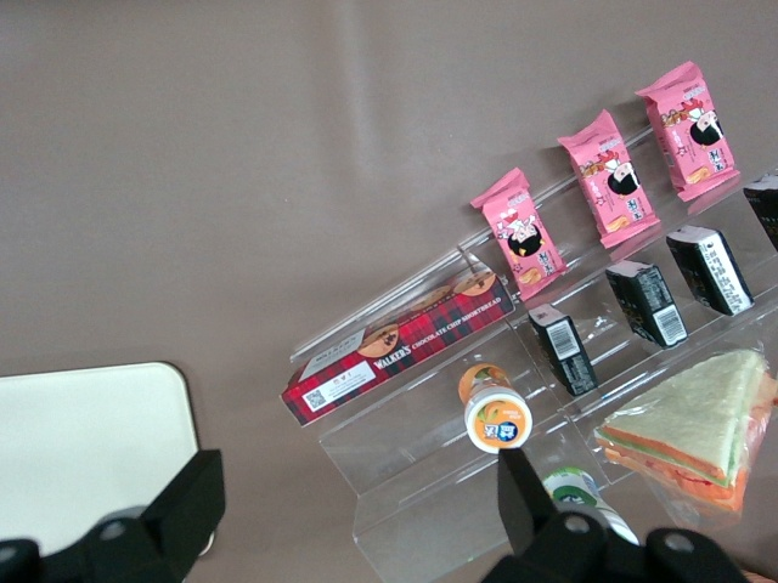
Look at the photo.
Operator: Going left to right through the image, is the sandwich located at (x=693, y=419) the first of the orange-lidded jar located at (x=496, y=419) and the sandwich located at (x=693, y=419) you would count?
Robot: no
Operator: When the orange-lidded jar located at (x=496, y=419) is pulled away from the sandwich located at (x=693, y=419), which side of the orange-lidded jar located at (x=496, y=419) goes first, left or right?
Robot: left
